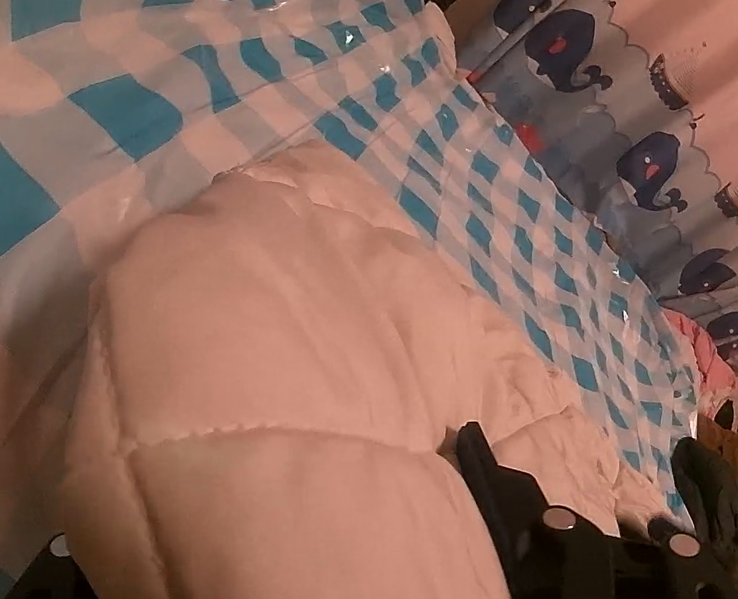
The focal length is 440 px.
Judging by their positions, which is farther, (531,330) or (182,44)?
(531,330)

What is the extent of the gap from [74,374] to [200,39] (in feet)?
0.906

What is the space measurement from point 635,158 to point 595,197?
16.5cm

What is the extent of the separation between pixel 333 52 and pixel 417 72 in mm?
217

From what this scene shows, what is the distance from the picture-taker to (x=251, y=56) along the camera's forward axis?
1.154 ft

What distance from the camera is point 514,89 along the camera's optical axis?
40.65 inches

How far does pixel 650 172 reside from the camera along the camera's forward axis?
1.003m

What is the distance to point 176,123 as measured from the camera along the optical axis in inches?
8.69

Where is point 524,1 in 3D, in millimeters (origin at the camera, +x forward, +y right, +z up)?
(835, 367, 719)

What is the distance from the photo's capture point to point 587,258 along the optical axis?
2.811 ft

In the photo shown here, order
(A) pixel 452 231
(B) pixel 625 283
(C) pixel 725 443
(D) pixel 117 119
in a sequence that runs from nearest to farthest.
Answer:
1. (D) pixel 117 119
2. (A) pixel 452 231
3. (B) pixel 625 283
4. (C) pixel 725 443

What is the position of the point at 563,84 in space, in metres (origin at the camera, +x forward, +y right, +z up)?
(0.997, 0.513, 0.577)

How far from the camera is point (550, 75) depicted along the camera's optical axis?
0.999 metres

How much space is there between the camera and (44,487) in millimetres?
96

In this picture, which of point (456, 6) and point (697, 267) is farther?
point (697, 267)

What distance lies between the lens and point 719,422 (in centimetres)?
122.6

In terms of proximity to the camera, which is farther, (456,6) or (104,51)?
(456,6)

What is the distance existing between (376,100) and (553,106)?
0.712 m

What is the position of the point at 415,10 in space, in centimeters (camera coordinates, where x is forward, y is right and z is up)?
(66.6, 8.2, 51.7)

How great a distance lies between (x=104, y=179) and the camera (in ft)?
0.541

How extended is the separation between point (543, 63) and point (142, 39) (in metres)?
1.053

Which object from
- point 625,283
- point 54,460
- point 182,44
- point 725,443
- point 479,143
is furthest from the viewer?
point 725,443

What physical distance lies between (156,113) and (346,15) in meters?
0.464
